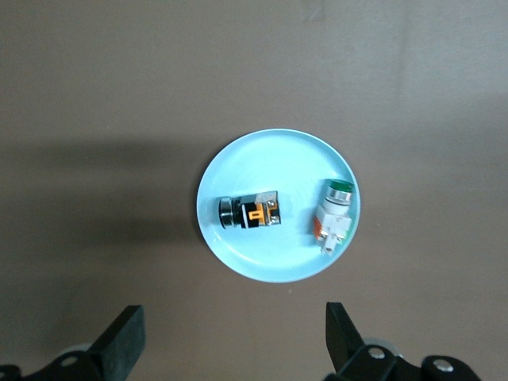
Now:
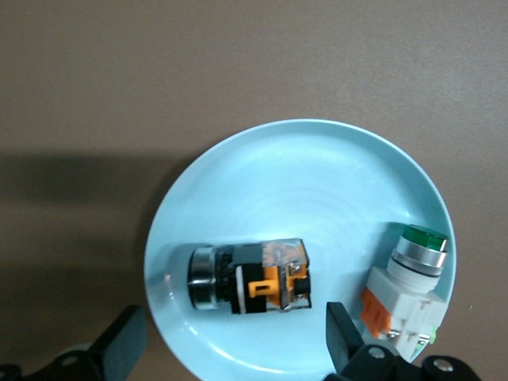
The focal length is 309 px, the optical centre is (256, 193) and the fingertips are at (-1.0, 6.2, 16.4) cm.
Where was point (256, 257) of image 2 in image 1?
[252, 200]
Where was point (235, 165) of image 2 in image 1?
[239, 153]
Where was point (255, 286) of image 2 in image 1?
[251, 213]
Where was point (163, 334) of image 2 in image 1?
[207, 241]
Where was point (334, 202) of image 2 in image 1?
[294, 170]
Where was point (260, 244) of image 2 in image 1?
[255, 195]
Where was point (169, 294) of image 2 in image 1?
[209, 222]
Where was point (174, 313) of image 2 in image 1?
[212, 232]
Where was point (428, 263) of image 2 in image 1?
[341, 199]
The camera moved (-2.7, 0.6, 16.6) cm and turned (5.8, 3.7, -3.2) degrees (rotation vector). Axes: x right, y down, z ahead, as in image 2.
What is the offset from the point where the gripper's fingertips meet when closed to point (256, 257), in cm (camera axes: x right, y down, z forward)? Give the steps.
Match in image 1: (252, 200)
Lens distortion: small
Corrected for the turn = (252, 200) rotated by (-5.8, -3.7, 3.2) degrees = (231, 231)
Parallax in y = 231 - 257 = -26 px
Pixels from centre = 231 - 193 = 38 px
Depth = (focal length · move down - pixels from centre · move ahead) / parallax = (309 · 0.6 - 38 · 16.6) / (-26) = (185.4 - 630.8) / (-26) = -445.4 / (-26) = 17.1 cm
Right of the camera = (x - centre x) · depth / focal length = (256 - 256) · 17.1 / 309 = 0.0 cm
Down from the camera = (y - centre y) · depth / focal length = (257 - 193) · 17.1 / 309 = 3.5 cm
From the fingertips = (right, down, depth) - fingertips = (0.0, 3.5, 17.1) - (-1.0, 6.2, 16.4) = (1.0, -2.7, 0.7) cm
Between the fingers? no
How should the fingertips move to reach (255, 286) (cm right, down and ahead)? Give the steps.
Match in image 1: (251, 213)
Lens distortion: small
Corrected for the turn = (251, 213) rotated by (-5.8, -3.7, 3.2) degrees = (229, 244)
Parallax in y = 244 - 286 = -42 px
Pixels from centre = 244 - 193 = 51 px
Depth = (focal length · move down - pixels from centre · move ahead) / parallax = (309 · 0.6 - 51 · 16.6) / (-42) = (185.4 - 846.6) / (-42) = -661.2 / (-42) = 15.7 cm
Right of the camera = (x - centre x) · depth / focal length = (255 - 256) · 15.7 / 309 = -0.1 cm
Down from the camera = (y - centre y) · depth / focal length = (286 - 193) · 15.7 / 309 = 4.7 cm
From the fingertips = (right, down, depth) - fingertips = (-0.1, 4.7, 15.7) - (-1.0, 6.2, 16.4) = (0.9, -1.5, -0.7) cm
Between the fingers? maybe
